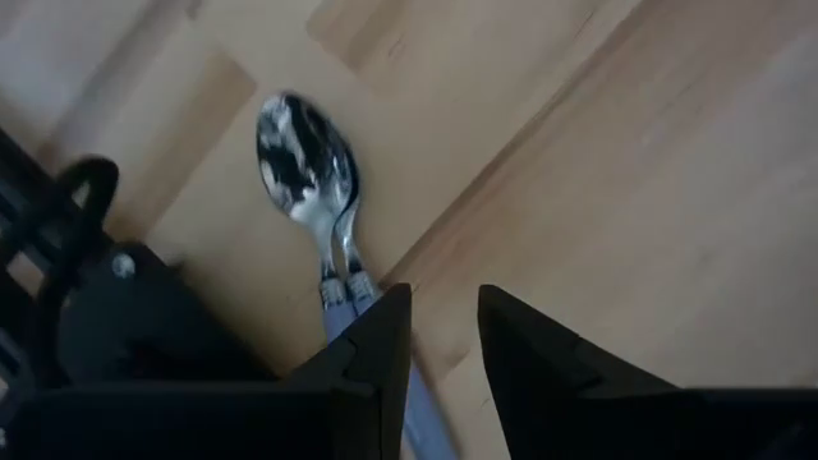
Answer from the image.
In the camera image, which side of the hand is the silver spoon near column 299, row 142 on: right or left?
Left.
As the image shows it, is the blue handle near column 424, row 428 left or right of the silver spoon near column 299, row 142?
Right.
Does the silver spoon near column 299, row 142 need to move down or up in the image so that it reaches the blue handle near column 424, row 428?
Down.
